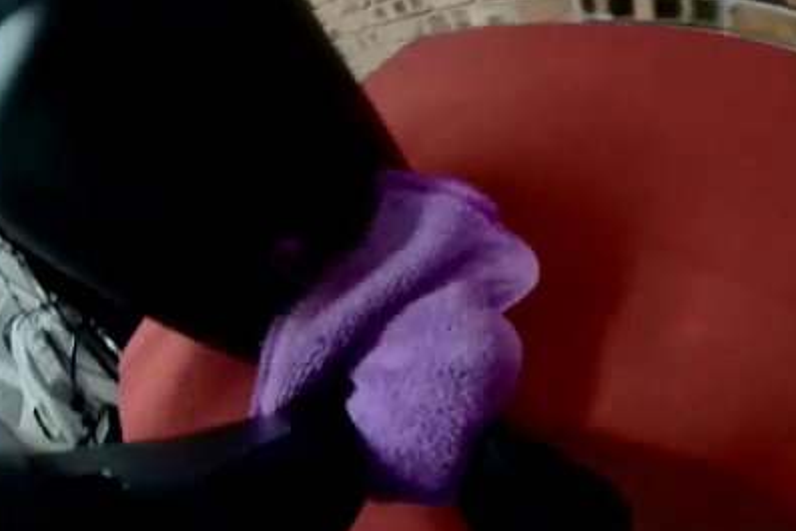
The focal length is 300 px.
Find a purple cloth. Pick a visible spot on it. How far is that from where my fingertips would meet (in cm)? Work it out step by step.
Where the fingertips would meet: at (397, 387), depth ≈ 10.7 cm
Purple cloth: at (416, 321), depth ≈ 8.6 cm
Ahead = object depth − fingertip depth = 8.6 − 10.7 = -2.1 cm
Right of the fingertips ≈ 0.7 cm
Down from the fingertips ≈ -3.1 cm
Total distance = √(ahead² + right² + down²) = √((-2.1)² + 0.7² + (-3.1)²) = 3.8 cm
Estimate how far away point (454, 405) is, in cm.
7.4
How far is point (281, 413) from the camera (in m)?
0.077
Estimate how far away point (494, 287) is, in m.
0.096
